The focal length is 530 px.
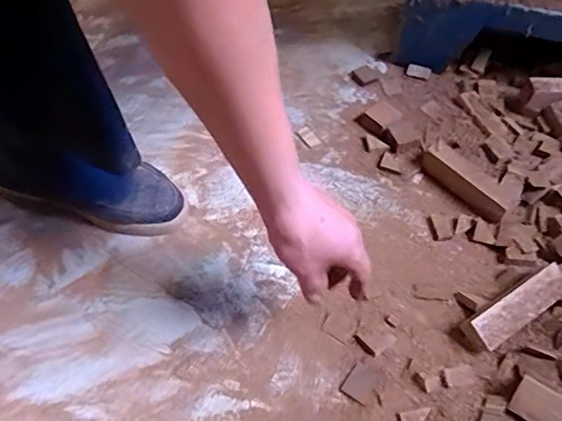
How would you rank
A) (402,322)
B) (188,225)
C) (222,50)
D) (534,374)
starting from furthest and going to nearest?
(188,225) > (402,322) > (534,374) > (222,50)

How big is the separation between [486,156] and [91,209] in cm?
53.0

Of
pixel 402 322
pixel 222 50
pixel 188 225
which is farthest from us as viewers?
pixel 188 225

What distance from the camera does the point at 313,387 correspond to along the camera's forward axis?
54.7cm

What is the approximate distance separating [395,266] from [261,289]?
169 millimetres

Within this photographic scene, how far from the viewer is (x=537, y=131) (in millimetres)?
766

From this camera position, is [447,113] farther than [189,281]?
Yes

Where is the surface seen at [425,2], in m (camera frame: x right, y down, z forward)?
(0.211, -0.305, 0.762)

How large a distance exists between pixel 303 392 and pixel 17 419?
0.286m

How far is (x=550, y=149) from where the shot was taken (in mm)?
734

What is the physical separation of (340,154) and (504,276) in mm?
276

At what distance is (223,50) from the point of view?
29.9 cm

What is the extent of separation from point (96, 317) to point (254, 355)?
183mm

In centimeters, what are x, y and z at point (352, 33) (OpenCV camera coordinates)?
(12.5, -30.7, 90.9)

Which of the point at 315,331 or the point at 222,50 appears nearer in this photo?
the point at 222,50

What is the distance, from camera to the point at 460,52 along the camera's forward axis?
0.813 metres

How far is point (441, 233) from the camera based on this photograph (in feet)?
2.180

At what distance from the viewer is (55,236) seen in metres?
0.660

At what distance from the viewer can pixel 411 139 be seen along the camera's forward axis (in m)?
0.743

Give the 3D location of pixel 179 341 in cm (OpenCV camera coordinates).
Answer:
(-11.1, 14.3, 57.8)

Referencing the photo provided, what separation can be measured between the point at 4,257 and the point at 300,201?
42.5cm

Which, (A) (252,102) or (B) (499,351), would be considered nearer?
(A) (252,102)

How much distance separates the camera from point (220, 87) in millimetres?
320
